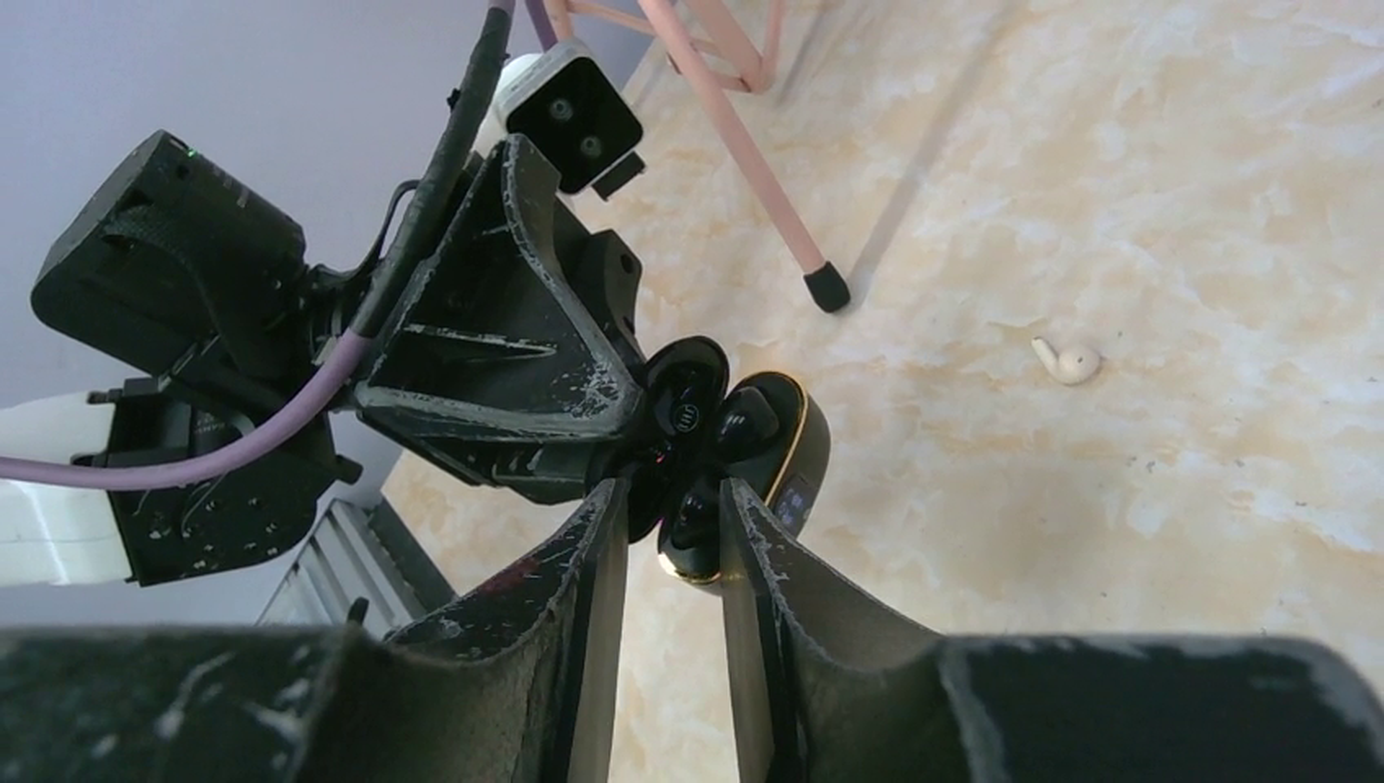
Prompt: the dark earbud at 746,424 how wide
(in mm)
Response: Approx. 16 millimetres.

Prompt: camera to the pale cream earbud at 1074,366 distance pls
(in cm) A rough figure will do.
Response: Approx. 30 centimetres.

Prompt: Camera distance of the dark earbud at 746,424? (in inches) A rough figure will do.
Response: Approx. 6 inches.

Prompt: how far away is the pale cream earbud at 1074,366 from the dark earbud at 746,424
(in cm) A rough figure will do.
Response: Approx. 21 centimetres.

